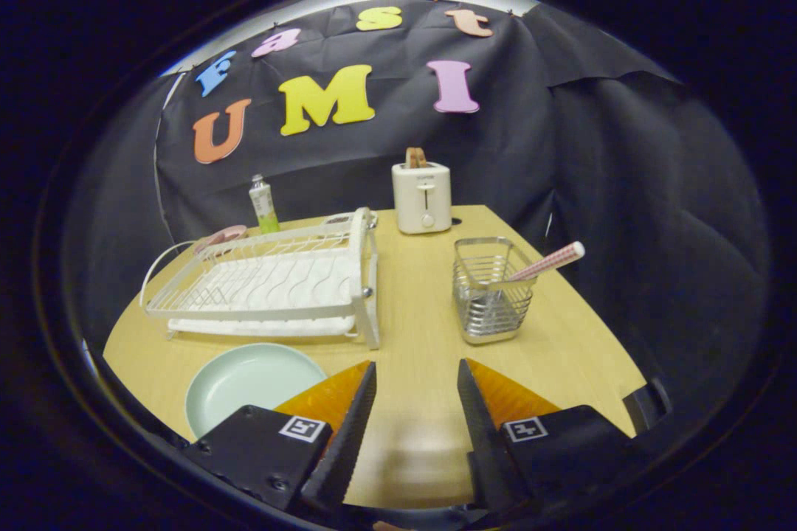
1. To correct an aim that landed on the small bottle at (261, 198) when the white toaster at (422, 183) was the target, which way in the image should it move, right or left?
Right.
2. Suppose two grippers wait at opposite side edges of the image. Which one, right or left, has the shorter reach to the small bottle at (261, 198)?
Left.
